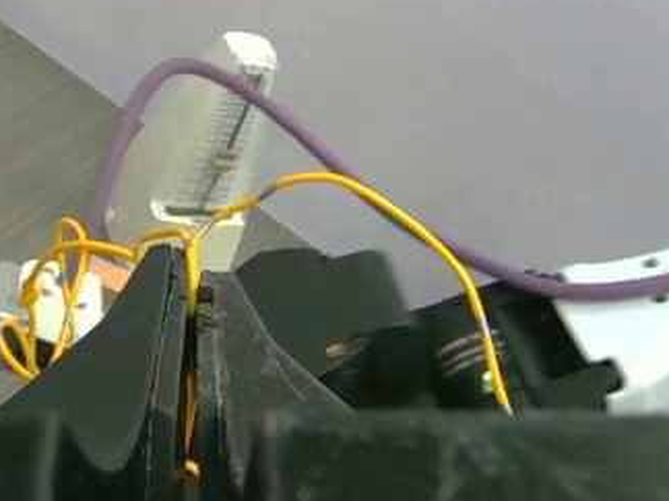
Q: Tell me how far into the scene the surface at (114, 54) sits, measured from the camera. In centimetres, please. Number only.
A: 87.2
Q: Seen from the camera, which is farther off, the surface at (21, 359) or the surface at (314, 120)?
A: surface at (314, 120)
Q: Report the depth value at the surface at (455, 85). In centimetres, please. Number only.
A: 76.5
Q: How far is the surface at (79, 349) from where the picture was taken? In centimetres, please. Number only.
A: 10.0
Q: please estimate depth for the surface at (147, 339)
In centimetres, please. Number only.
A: 10.4
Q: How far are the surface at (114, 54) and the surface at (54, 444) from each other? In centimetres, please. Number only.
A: 88.7
